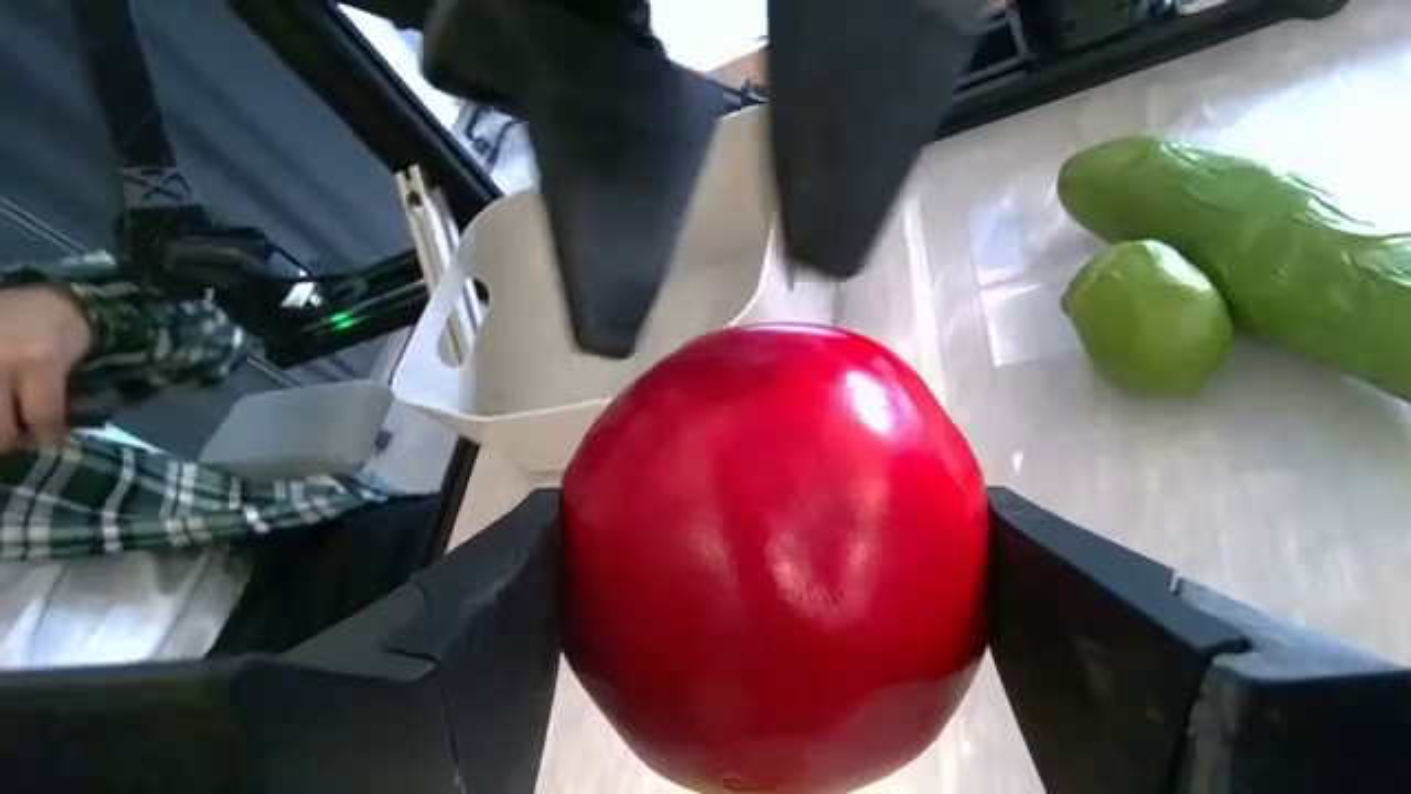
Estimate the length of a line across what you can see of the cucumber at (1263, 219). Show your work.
True size: about 4.3 cm
Edges: (1227, 302), (1284, 175)
Size in the image = sqrt((1284 - 1227)^2 + (302 - 175)^2) = 139 px
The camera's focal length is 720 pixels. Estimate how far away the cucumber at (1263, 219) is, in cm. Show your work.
Depth = focal length * true size / size in the image = 720 * 4.3 / 139 = 22.3 cm
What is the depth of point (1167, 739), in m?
0.064
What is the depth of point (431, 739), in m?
0.059
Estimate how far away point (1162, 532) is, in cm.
22.5
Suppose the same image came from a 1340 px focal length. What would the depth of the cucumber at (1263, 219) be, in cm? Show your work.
Depth = focal length * true size / size in the image = 1340 * 4.3 / 139 = 41.5 cm
